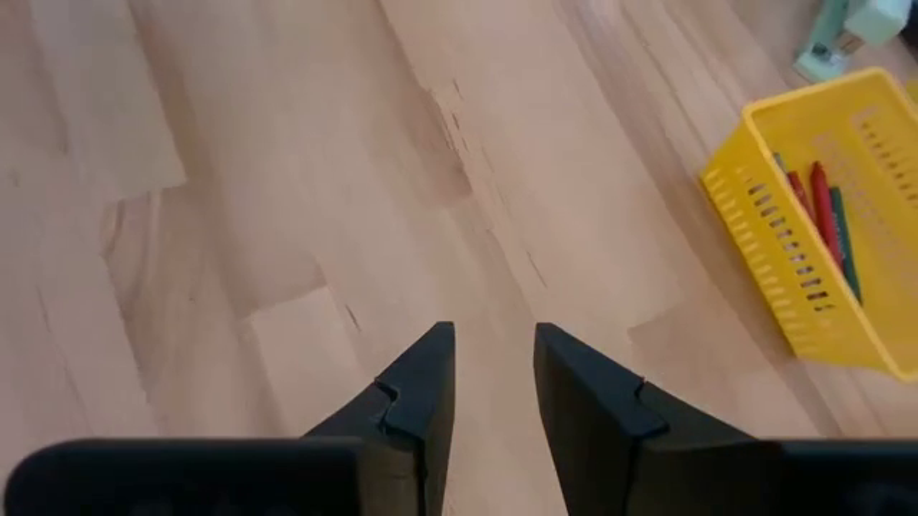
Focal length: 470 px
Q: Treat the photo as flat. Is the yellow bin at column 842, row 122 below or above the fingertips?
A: In the photo, the yellow bin at column 842, row 122 is above the fingertips.
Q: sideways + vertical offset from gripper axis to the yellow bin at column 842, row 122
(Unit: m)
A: The gripper should go 0.232 m right and 0.035 m up.
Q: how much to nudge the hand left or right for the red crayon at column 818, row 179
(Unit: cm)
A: 22.5 cm right, roughly.
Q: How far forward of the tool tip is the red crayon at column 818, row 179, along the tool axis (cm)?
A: 20.5 cm.
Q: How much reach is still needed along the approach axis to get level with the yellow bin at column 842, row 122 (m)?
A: Around 0.207 m forward.
